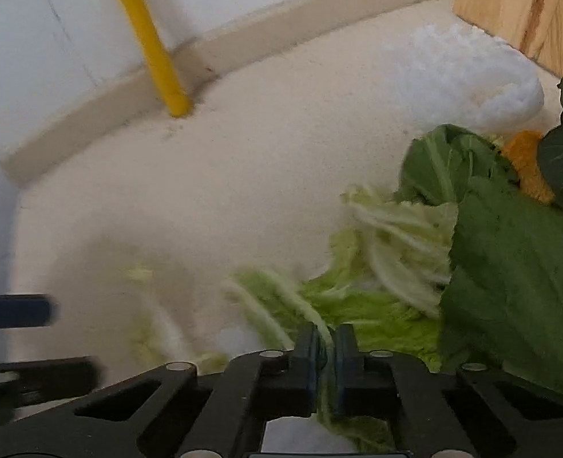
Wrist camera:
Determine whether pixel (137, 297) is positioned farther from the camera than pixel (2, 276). No.
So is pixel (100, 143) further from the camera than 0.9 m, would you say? No.
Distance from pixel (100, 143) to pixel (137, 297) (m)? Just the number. 0.19
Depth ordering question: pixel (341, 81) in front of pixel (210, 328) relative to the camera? No.
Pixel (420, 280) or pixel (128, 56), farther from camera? pixel (128, 56)
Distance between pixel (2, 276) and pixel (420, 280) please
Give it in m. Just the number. 0.49
